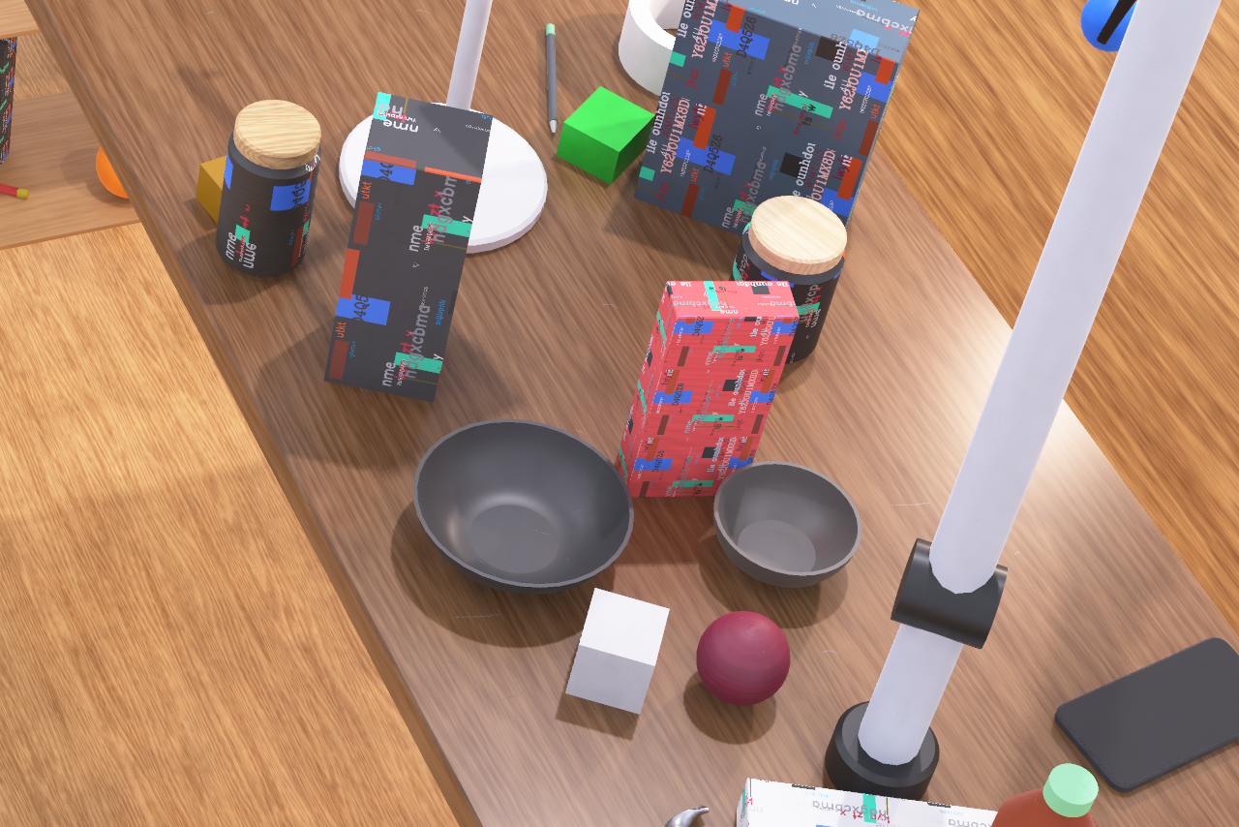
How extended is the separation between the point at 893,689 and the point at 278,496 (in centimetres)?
128.8

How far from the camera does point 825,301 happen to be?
89.53 inches

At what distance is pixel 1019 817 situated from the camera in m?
1.88

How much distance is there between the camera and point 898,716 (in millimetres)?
1992

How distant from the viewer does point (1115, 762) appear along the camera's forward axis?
2.10 metres

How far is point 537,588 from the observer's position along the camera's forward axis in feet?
6.77

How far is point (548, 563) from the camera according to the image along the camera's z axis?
2.13m

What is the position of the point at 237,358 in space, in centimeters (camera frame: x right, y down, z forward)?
(-26.9, -3.8, 221.1)

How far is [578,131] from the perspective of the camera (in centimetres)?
239.8

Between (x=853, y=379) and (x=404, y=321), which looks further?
(x=853, y=379)

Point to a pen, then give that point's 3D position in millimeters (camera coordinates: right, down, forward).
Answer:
[552,77], at (-53, -264, 2476)

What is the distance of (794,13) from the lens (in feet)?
7.43

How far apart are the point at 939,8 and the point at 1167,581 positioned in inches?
32.79

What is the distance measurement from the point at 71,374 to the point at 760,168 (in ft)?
3.62

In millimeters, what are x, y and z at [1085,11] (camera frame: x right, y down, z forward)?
(320, -277, 2161)

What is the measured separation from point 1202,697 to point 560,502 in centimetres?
46.0

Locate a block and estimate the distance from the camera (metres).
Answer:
(605, 135), 2.400 metres

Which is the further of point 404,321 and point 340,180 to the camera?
point 340,180

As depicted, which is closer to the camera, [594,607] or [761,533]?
[594,607]
